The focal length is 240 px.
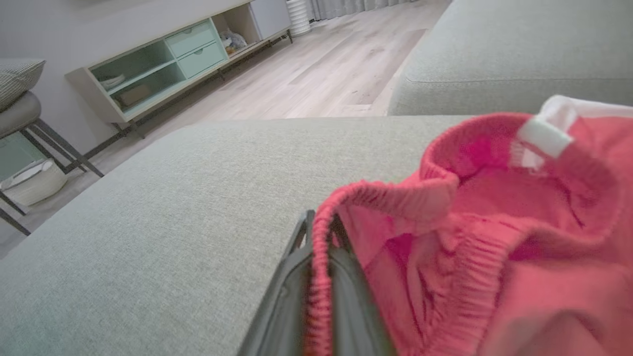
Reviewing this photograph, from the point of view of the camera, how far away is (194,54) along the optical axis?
1.816 metres

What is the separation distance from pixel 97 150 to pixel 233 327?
221.8cm

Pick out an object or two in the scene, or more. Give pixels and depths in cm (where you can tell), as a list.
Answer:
- low cabinet [163, 69]: 181.2 cm
- garment [519, 257]

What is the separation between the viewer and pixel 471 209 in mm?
135

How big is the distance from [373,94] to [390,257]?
48.07 inches

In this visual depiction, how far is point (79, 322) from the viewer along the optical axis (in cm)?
17.3

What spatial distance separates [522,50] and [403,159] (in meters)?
0.349

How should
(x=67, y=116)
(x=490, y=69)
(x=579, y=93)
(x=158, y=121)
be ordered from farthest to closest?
(x=158, y=121) → (x=67, y=116) → (x=490, y=69) → (x=579, y=93)

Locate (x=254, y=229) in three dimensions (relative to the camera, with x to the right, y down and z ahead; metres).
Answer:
(-0.047, 0.024, 0.187)

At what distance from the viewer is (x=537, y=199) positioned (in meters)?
0.125

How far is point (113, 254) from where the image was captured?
218 mm

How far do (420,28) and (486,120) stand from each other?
7.265 ft

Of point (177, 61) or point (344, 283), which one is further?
point (177, 61)

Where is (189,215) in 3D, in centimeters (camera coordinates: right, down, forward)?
(-11.9, 1.6, 22.6)

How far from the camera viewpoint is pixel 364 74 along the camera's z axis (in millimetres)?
1416

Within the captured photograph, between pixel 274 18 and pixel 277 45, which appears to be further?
pixel 277 45

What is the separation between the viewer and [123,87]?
1668 millimetres

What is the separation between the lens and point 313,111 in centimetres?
122.9
